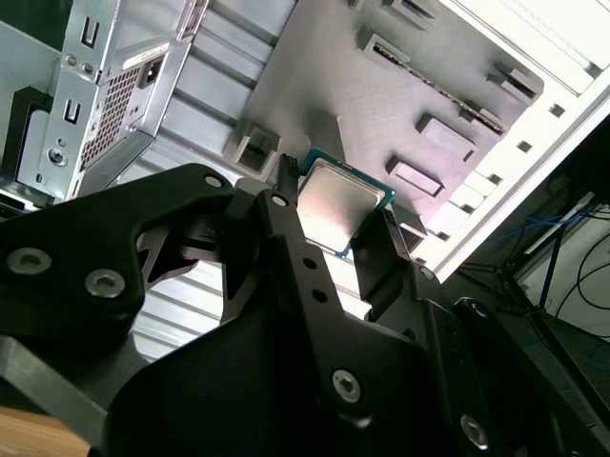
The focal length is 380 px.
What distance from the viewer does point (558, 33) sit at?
307mm

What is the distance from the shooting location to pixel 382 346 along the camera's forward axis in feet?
0.282

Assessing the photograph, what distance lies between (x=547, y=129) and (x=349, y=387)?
38.2cm

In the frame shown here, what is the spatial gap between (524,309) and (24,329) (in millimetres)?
1370

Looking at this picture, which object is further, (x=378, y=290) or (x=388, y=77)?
(x=388, y=77)

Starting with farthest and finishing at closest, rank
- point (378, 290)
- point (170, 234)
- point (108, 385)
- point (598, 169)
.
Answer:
point (598, 169) → point (378, 290) → point (170, 234) → point (108, 385)

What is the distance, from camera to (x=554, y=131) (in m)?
0.354

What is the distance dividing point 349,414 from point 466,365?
0.038 meters

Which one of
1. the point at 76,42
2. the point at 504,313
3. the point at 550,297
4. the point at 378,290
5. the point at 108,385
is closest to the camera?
the point at 108,385

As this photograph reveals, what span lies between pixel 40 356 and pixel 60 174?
15.8cm

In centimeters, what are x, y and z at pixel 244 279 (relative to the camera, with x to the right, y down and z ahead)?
(-1.7, 1.5, 10.8)

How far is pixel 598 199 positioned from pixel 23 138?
4.240ft

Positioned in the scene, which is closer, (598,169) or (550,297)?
(598,169)

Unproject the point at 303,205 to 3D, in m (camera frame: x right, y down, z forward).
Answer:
(0.000, -0.009, 0.154)

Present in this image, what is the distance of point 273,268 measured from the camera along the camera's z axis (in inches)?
3.70

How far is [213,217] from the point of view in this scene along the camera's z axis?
0.351 feet

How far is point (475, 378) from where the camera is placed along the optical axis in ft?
0.269

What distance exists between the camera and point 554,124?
0.350 meters

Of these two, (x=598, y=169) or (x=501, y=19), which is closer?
(x=501, y=19)

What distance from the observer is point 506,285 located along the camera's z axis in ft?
4.416

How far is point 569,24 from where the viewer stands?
303 mm

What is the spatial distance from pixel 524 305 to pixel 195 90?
1.244 meters

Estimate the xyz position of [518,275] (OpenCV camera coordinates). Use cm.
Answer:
(78.8, 18.1, 138.0)
